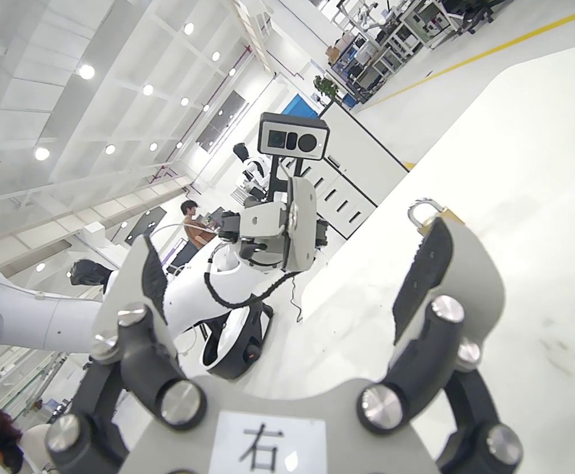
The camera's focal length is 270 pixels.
[request] How far is the spot at x=368, y=66 from me, looking through this camera?
[reply] around 4.83 m
[request] Is the separation between the spot at x=0, y=20 and the camera under 1 m?
[reply] nope
[request] Can you tell how far the spot at x=96, y=190 is from the camera?
[reply] around 4.70 m
[request] What depth would a depth sensor at the camera report for the spot at x=57, y=323?
[reply] around 0.38 m
[request] Estimate depth: the spot at x=540, y=313.
[reply] around 0.20 m
[request] Tell me the distance between the camera and the spot at x=95, y=249.
[reply] around 4.43 m
[request] Determine whether the spot at x=476, y=317 is positioned at a distance of less than 0.04 m from the camera.
[reply] nope
[request] Please estimate how far the spot at x=57, y=323 lies from the spot at x=368, y=66.
[reply] around 5.79 m
